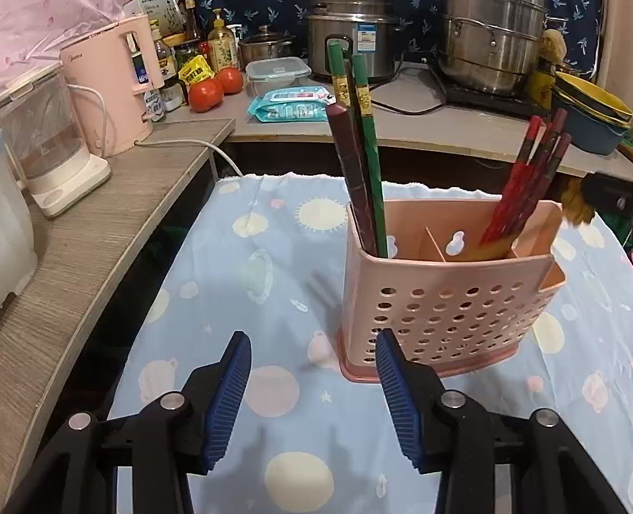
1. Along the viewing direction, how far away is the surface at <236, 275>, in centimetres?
Roughly 35.8 cm from the viewpoint.
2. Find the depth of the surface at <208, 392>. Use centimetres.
The surface at <208, 392> sits about 8.3 cm away.
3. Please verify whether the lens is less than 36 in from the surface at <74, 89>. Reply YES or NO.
YES
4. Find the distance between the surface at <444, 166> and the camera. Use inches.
Looks like 25.9 in.
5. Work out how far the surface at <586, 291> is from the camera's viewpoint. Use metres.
Approximately 0.329 m.
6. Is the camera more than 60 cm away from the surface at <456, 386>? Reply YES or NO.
NO
